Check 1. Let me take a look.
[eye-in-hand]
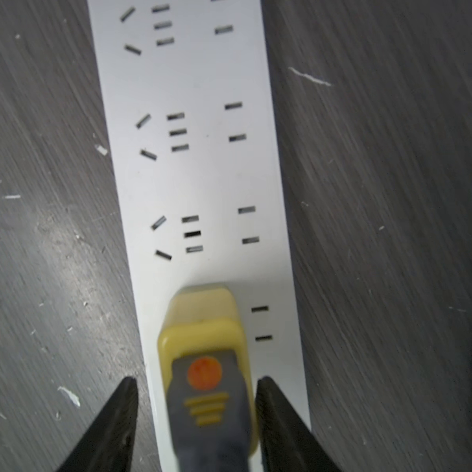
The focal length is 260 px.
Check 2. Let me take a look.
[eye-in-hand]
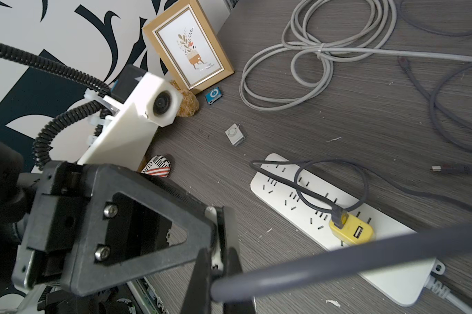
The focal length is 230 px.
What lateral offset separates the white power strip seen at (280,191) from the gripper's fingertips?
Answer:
9.2 cm right.
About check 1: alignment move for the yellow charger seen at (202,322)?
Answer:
I'd say 0.1 cm left and 3.3 cm up.
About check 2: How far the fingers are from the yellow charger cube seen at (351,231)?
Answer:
Close to 22.0 cm.
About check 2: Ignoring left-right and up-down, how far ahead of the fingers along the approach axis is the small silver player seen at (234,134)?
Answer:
Around 36.0 cm forward.
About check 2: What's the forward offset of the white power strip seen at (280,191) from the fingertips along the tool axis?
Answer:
Looks like 21.6 cm.
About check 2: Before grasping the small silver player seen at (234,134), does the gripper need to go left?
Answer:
no
